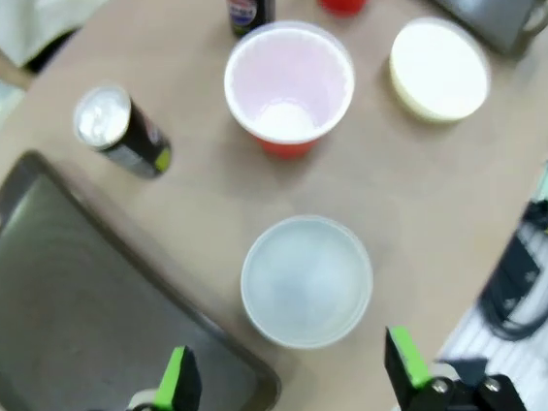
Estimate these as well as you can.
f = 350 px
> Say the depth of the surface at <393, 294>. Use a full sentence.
In camera coordinates, the surface at <393, 294> has a depth of 33.9 centimeters.
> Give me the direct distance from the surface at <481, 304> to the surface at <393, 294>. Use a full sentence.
A string stretched from the surface at <481, 304> to the surface at <393, 294> would measure 25.7 centimeters.
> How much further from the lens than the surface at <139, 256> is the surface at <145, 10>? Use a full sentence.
The surface at <145, 10> sits deeper in the scene than the surface at <139, 256>, by 5.9 centimeters.
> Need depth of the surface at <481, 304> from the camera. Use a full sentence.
The depth of the surface at <481, 304> is 47.6 centimeters.
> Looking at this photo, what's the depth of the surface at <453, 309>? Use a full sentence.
In camera coordinates, the surface at <453, 309> has a depth of 33.7 centimeters.
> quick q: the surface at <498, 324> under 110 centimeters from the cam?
yep
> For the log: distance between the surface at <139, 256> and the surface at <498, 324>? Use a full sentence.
The segment joining the surface at <139, 256> and the surface at <498, 324> has a length of 53.4 centimeters.
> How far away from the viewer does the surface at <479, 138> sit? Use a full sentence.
The distance between the lens and the surface at <479, 138> is 36.0 centimeters.
